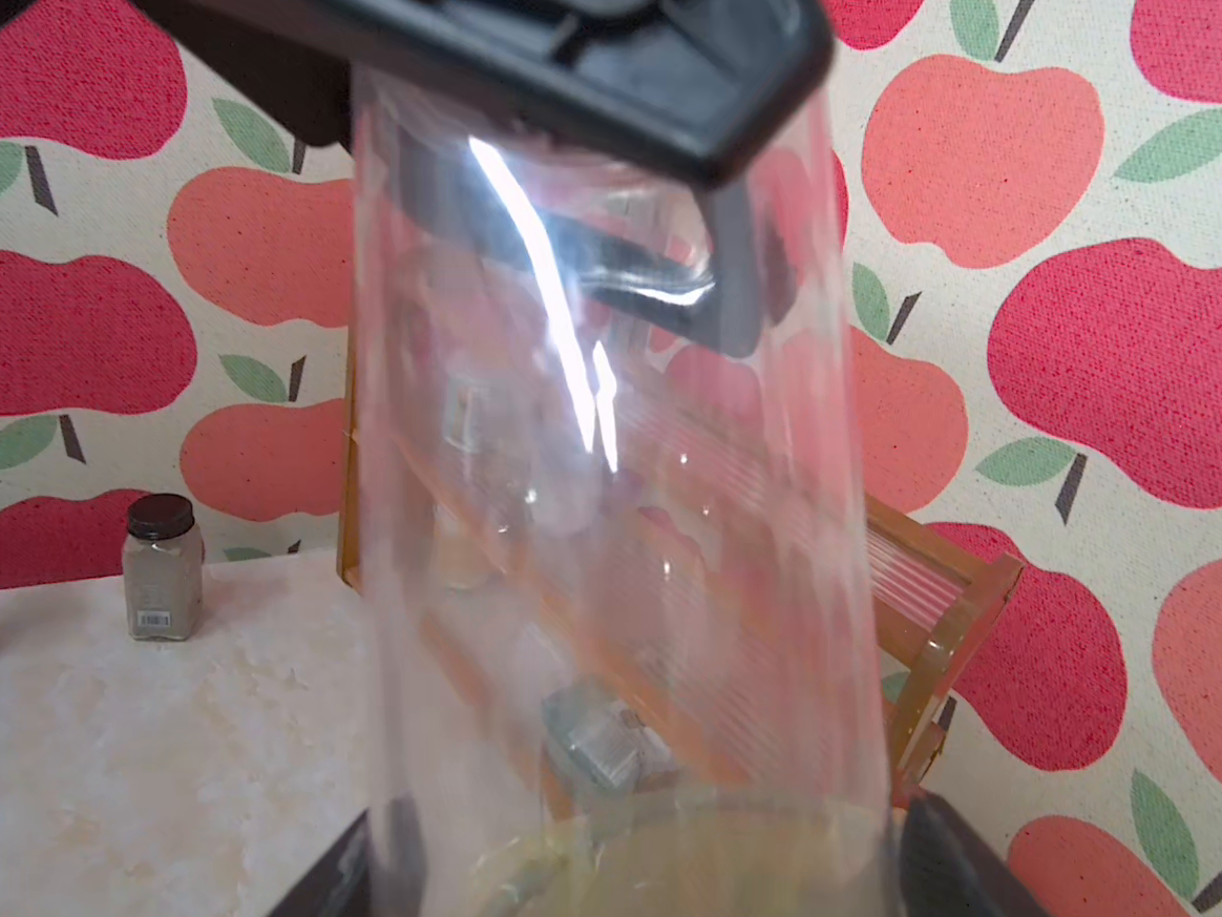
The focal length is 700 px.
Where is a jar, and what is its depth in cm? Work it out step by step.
Location: (162, 547)
Edges: (163, 494), (163, 640)
Span in pixels = 640 − 494 = 146 px
Real span ≈ 11.2 cm
Distance = focal length × real span ÷ span in pixels = 700 × 11.2 ÷ 146 = 53.7 cm
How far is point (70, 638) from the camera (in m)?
0.552
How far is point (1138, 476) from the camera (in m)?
0.447
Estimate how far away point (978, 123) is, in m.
0.520
